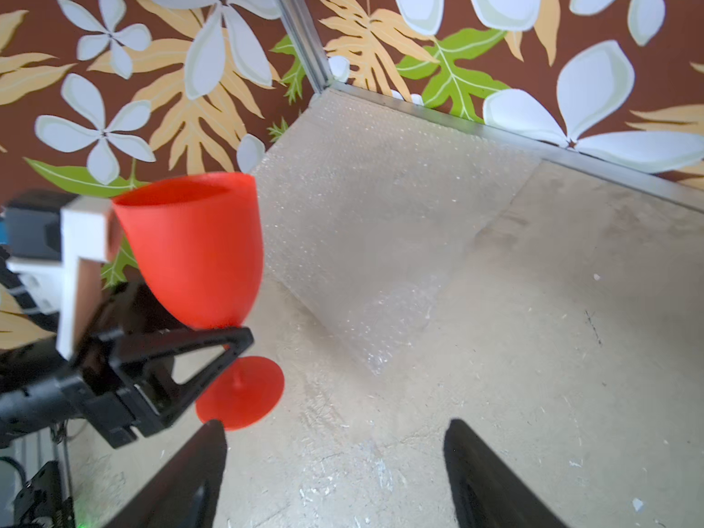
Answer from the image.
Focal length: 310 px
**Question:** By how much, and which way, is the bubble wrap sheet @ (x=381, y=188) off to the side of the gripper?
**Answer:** right by 6.7 centimetres

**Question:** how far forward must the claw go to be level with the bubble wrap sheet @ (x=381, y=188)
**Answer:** about 37.2 centimetres

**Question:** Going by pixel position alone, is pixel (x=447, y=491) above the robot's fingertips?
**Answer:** no

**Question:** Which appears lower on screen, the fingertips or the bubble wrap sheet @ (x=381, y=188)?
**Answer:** the fingertips

